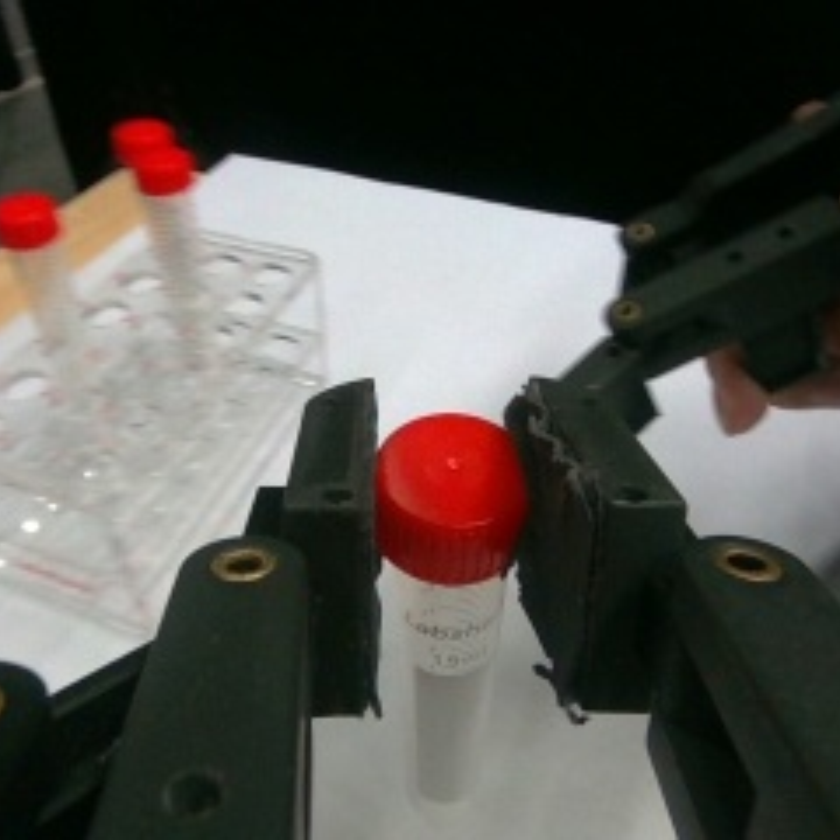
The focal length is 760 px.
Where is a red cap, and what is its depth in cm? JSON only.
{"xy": [453, 488], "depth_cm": 8.1}
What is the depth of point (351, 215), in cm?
50.3
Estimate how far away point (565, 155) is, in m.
0.969
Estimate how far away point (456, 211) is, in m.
0.501
